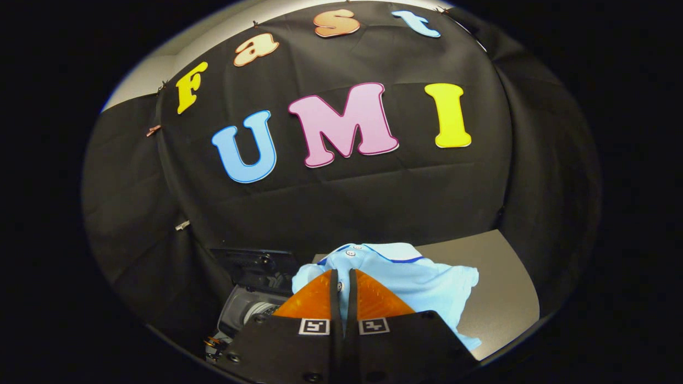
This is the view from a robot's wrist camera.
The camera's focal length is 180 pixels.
closer one (point (210, 263), point (374, 314)):
Point (374, 314)
farther from camera (point (401, 221) vs point (319, 72)):
Point (401, 221)
point (265, 195) depth (from camera):
74.8 cm
point (347, 199) range from camera:
72.8 cm
depth at point (229, 132):
64.4 cm
